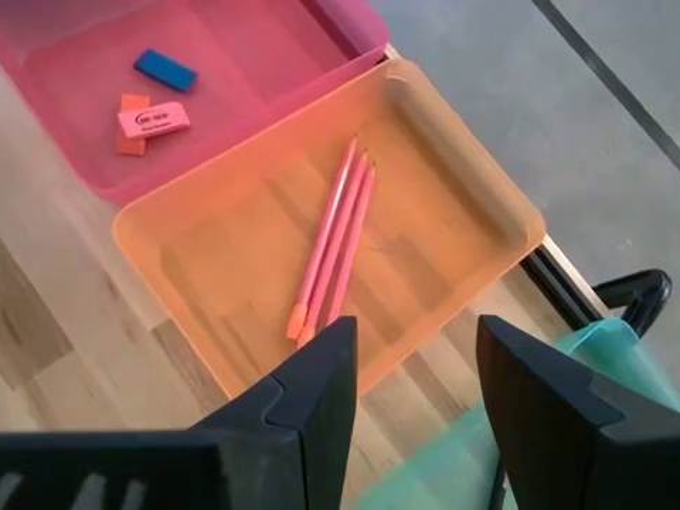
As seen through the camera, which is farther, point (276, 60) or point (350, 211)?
point (276, 60)

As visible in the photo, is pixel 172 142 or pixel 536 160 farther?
pixel 536 160

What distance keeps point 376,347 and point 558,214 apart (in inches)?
49.51

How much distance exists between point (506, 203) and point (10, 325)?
375 mm

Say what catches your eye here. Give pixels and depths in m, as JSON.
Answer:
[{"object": "orange bin", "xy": [456, 169], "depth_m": 0.394}, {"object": "pink eraser", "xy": [150, 121], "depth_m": 0.377}, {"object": "pink bin", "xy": [272, 29], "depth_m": 0.437}, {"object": "blue eraser", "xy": [167, 67], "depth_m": 0.398}]

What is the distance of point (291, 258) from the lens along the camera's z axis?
1.231 ft

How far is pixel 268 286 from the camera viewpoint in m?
0.37

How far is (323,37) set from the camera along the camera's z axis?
17.40 inches

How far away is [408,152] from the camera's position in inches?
16.37

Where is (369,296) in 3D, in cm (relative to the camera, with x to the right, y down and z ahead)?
(2.5, 3.4, 37.4)

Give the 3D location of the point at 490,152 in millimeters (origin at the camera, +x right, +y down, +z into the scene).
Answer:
(485, -329, 1431)

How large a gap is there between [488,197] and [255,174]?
195 millimetres

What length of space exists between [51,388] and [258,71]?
0.984 feet

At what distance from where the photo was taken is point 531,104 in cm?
151.1

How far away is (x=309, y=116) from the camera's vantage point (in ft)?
1.17

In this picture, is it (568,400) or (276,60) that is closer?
(568,400)

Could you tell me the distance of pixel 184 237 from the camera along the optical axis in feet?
1.21

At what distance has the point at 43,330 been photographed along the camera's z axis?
337 mm
